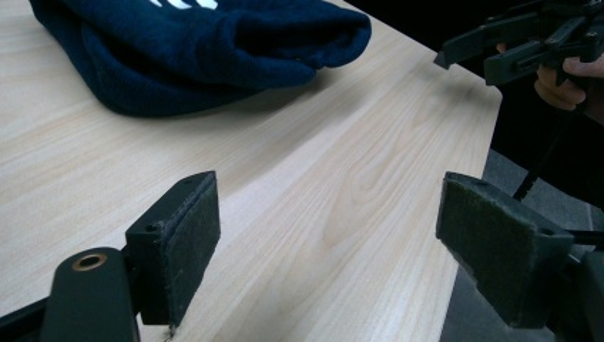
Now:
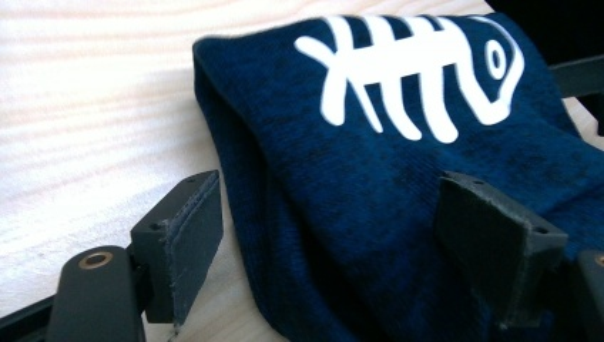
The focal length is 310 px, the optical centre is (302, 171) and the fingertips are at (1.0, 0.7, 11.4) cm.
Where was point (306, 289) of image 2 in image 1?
[121, 71]
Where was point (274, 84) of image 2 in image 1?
out of view
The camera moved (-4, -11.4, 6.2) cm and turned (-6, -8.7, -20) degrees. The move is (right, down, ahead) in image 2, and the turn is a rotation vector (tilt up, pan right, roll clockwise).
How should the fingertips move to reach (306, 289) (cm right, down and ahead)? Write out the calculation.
In image 1: (121, 71)
Lens distortion: small
Corrected for the turn = (121, 71) rotated by (6, 8.7, 20) degrees = (220, -6)
Disparity in y = -6 - 289 = -295 px
Pixels from centre = -6 - 171 = -177 px
Depth = (focal length · move down - pixels from centre · move ahead) / disparity = (310 · (-11.4) - (-177) · 6.2) / (-295) = (-3534 - (-1097.4)) / (-295) = -2436.6 / (-295) = 8.3 cm
Right of the camera = (x - centre x) · depth / focal length = (306 - 302) · 8.3 / 310 = 0.1 cm
Down from the camera = (y - centre y) · depth / focal length = (289 - 171) · 8.3 / 310 = 3.2 cm
Offset = (right, down, depth) - fingertips = (0.1, 3.2, 8.3) - (1.0, 0.7, 11.4) = (-0.9, 2.5, -3.1) cm
Between the fingers? maybe
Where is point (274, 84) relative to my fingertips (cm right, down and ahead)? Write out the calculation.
In image 1: out of view, so can't triangulate
Depth by eye ≈ 10.6 cm
Right of the camera = (x - centre x) · depth / focal length = (274 - 302) · 10.6 / 310 = -1.0 cm
Down from the camera = (y - centre y) · depth / focal length = (84 - 171) · 10.6 / 310 = -3.0 cm
Offset = (right, down, depth) - fingertips = (-1.0, -3.0, 10.6) - (1.0, 0.7, 11.4) = (-2.0, -3.7, -0.8) cm
Between the fingers? no
